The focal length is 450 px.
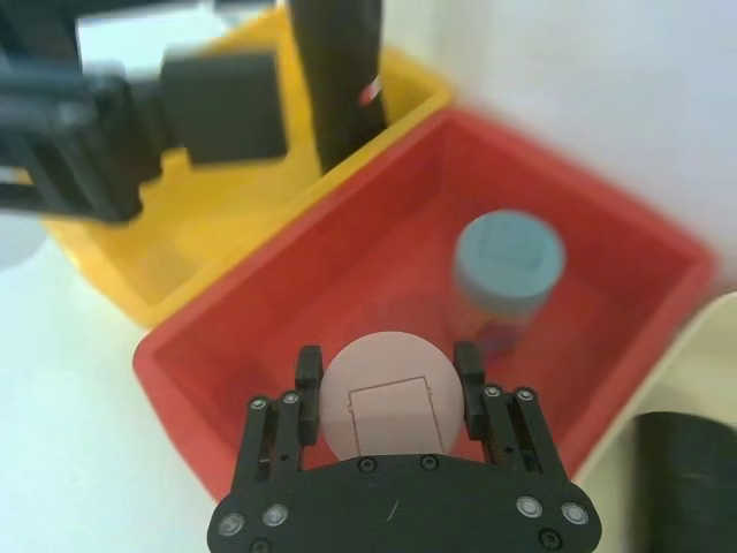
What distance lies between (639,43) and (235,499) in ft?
0.817

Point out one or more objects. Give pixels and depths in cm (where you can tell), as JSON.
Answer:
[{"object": "pink-lidded clear jar", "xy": [386, 398]}, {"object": "grey-lidded jar", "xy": [509, 259], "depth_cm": 21.2}]

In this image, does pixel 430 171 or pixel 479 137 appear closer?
pixel 479 137

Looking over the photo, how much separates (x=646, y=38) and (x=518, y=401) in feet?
0.594

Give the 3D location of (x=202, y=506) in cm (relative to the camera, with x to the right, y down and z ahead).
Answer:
(-9.1, 12.4, 24.2)

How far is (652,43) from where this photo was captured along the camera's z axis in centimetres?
20.6

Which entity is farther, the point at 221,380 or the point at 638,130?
the point at 221,380

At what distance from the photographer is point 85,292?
1.015 ft

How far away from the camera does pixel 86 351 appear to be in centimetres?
28.8

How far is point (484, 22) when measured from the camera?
0.264m

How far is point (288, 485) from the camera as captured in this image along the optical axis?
4.32 inches

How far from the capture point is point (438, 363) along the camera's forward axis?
0.480 ft

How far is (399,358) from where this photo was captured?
14.7 cm

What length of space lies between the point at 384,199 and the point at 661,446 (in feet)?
0.652

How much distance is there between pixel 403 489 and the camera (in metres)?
0.106

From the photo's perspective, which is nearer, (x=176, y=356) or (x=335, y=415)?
(x=335, y=415)

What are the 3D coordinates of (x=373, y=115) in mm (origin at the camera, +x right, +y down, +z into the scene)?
(2, -100, 280)

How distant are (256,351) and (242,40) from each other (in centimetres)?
24.7
